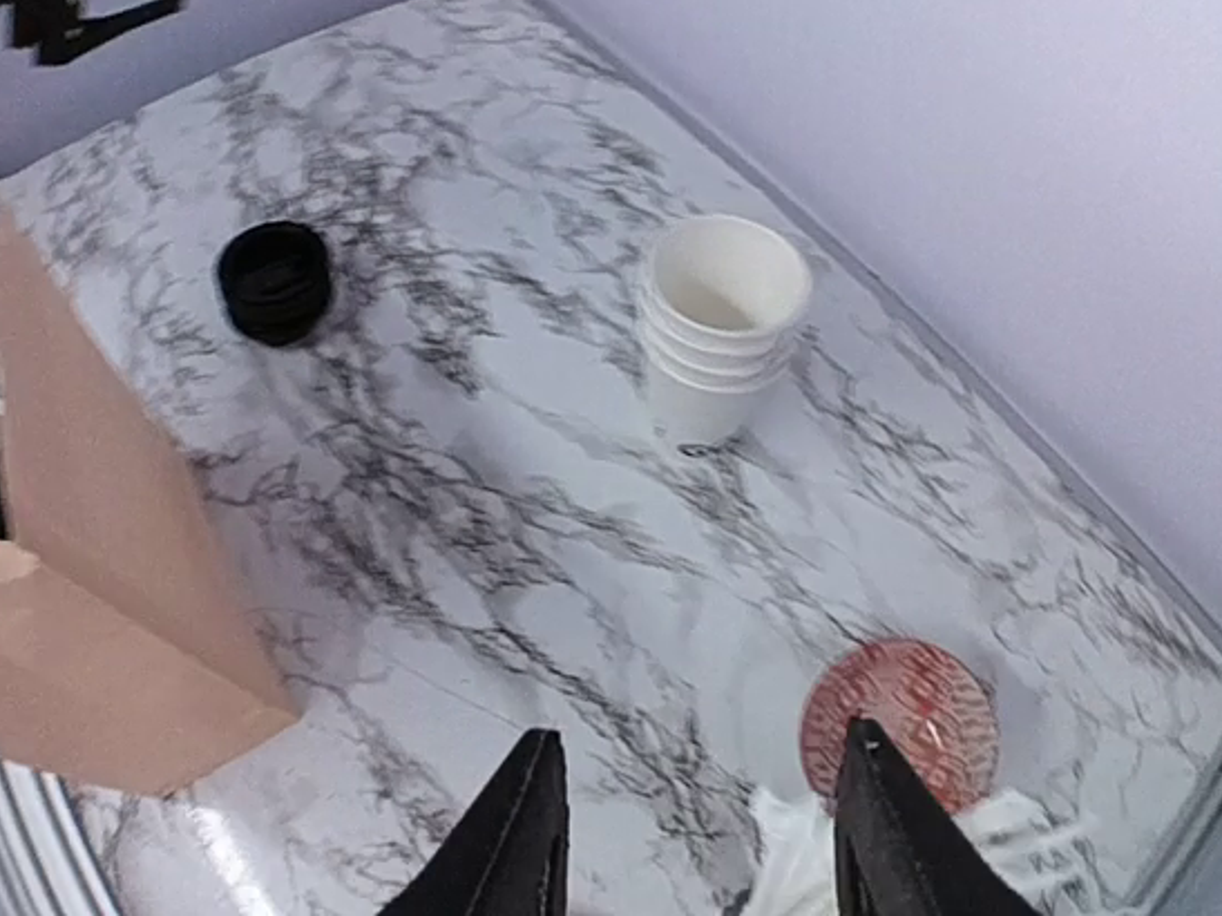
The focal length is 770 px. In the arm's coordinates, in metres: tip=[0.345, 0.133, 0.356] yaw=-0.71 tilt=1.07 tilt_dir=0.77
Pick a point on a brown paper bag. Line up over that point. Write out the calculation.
Brown paper bag: at (139, 682)
Where the gripper would land: (601, 828)
Gap right in the image ≈ -0.205 m
Gap up in the image ≈ 0.028 m
Image right, in the arm's axes = (cos(yaw), sin(yaw)) = (cos(-0.71), sin(-0.71)) = (0.758, -0.652)
Image up, in the arm's axes = (-sin(yaw), cos(yaw)) = (0.652, 0.758)
Move = gap right × image right + gap up × image up = -0.205 × (0.758, -0.652) + 0.028 × (0.652, 0.758) = (-0.137, 0.155) m
Goal = tip + move = (0.345, 0.133) + (-0.137, 0.155) = (0.208, 0.288) m
Distance to move = √((-0.137)² + 0.155²) = 0.207 m
Lined up before moving (within 0.02 m)? 0.207 ≥ 0.02, so no
